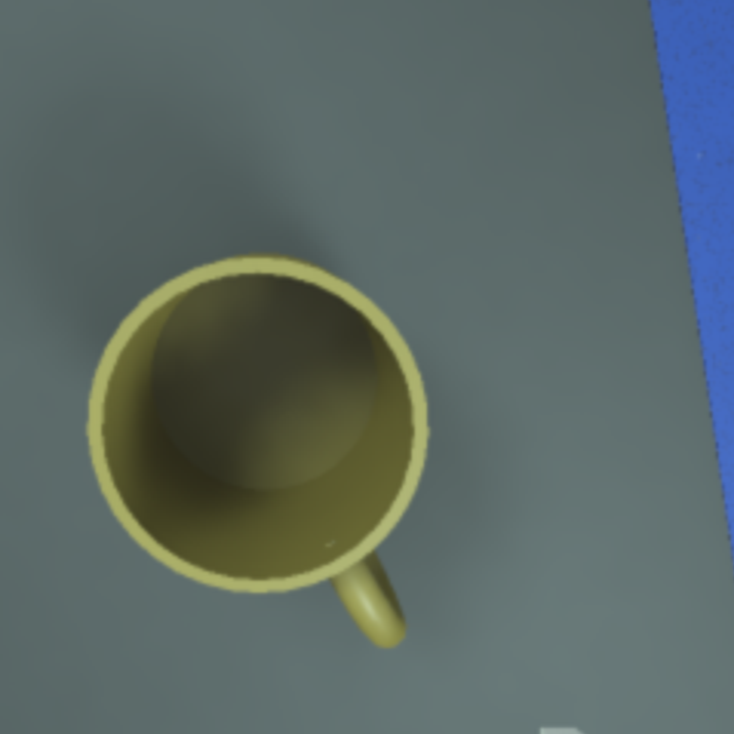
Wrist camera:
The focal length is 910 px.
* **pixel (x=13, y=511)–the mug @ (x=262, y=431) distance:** 8.4 cm
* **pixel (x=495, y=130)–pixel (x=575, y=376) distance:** 7.6 cm
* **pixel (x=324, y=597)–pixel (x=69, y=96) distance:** 16.7 cm
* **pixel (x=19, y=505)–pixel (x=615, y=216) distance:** 20.1 cm
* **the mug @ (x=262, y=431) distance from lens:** 27.8 cm
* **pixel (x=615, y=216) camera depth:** 28.5 cm
